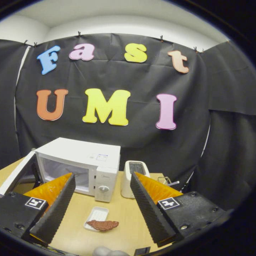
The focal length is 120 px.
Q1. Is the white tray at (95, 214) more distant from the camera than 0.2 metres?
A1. Yes

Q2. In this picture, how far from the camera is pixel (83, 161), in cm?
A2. Estimated at 41.5 centimetres.

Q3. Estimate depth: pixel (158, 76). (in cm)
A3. About 81.5 centimetres from the camera.

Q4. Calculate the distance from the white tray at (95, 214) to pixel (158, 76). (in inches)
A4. Estimated: 42.5 inches.

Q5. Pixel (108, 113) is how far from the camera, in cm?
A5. Roughly 86.3 centimetres.

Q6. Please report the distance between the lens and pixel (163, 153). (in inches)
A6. It's 34.9 inches away.

